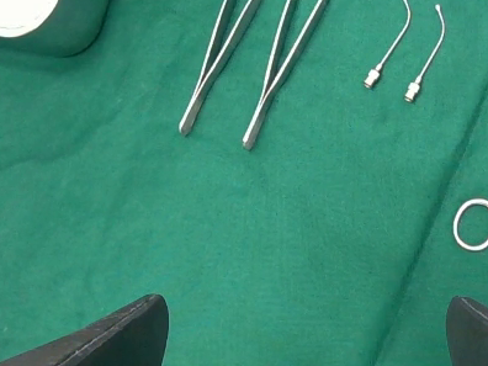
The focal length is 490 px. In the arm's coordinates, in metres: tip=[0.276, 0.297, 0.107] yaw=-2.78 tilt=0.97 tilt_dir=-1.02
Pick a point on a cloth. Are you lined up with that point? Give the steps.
Cloth: pixel (307, 265)
Going straight down, the gripper lands at: (355, 290)
Offset right in the picture: about -0.025 m
Offset up in the picture: about 0.013 m
Picture right, in the arm's axes = (cos(yaw), sin(yaw)) = (cos(-2.78), sin(-2.78)) = (-0.935, -0.354)
Picture up, in the arm's axes = (-sin(yaw), cos(yaw)) = (0.354, -0.935)
Move = offset right * picture right + offset up * picture up = -0.025 * (-0.935, -0.354) + 0.013 * (0.354, -0.935) = (0.028, -0.003) m
Target = tip + move = (0.276, 0.297) + (0.028, -0.003) = (0.304, 0.294) m
Distance to move = sqrt(0.028^2 + (-0.003)^2) = 0.028 m
Lined up (within 0.02 m)? 0.028 >= 0.02, so no
